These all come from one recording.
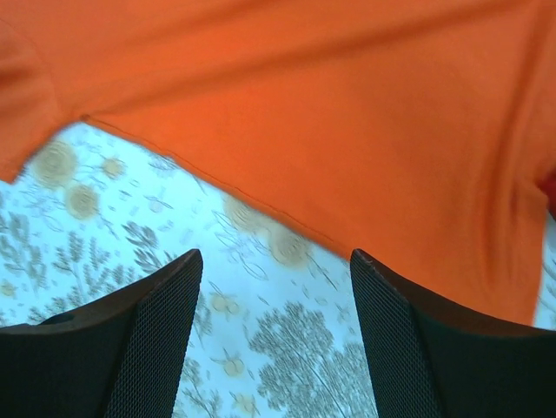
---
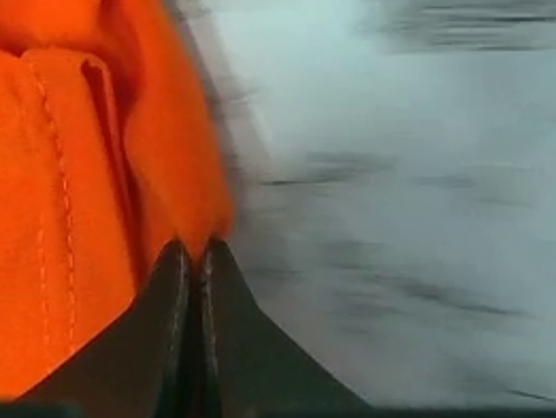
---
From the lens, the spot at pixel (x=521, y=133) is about 135 mm away.
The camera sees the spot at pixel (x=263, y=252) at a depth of 154 mm.
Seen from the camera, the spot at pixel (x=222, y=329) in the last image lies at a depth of 103 mm.
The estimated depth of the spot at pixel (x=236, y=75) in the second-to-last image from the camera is 255 mm.
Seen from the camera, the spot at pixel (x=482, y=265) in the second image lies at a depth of 141 mm.
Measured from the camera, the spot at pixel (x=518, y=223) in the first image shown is 221 mm away.
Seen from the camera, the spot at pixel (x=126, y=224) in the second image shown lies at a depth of 151 mm.
